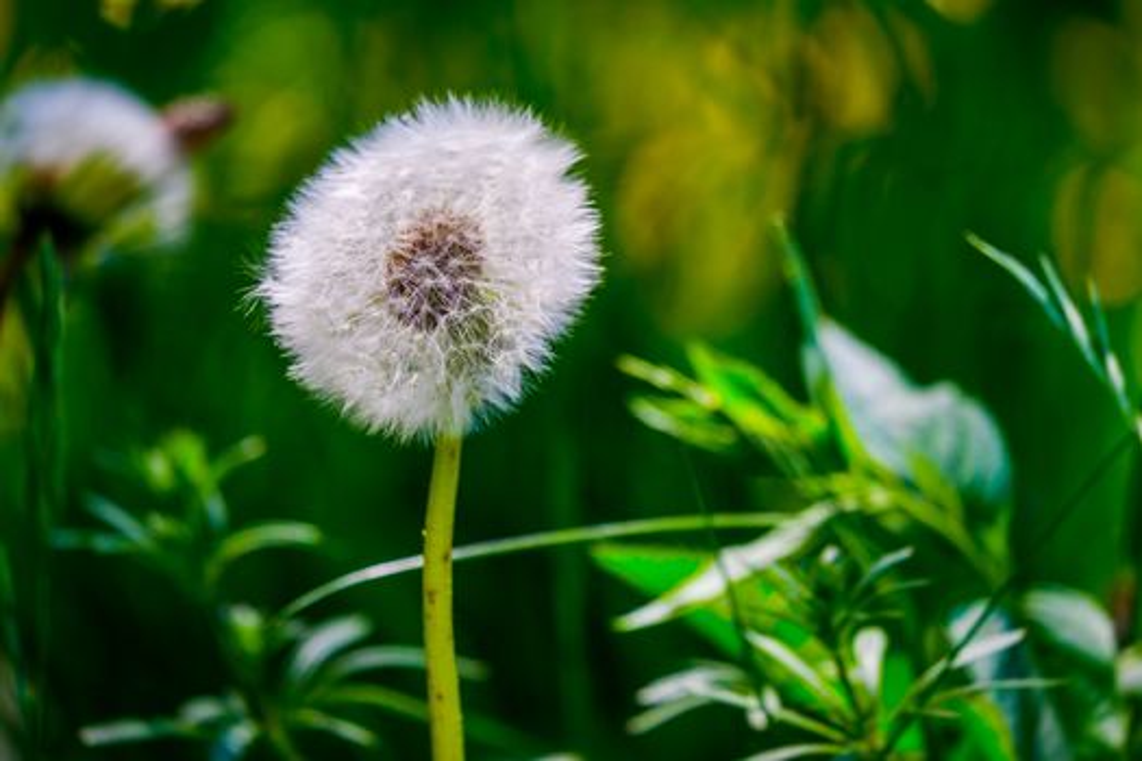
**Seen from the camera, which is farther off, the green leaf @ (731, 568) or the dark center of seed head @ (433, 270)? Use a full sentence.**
Comparing the green leaf @ (731, 568) with the dark center of seed head @ (433, 270), the object at greater depth is the green leaf.

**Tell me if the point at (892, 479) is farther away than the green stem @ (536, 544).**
Yes

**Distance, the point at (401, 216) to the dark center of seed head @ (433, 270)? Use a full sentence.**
Measured in 3D, the distance from the point at (401, 216) to the dark center of seed head @ (433, 270) is 1.0 cm.

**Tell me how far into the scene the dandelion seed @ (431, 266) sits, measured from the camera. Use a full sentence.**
The z-distance from the camera to the dandelion seed @ (431, 266) is 26.9 cm.

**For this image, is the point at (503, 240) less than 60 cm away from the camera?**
Yes

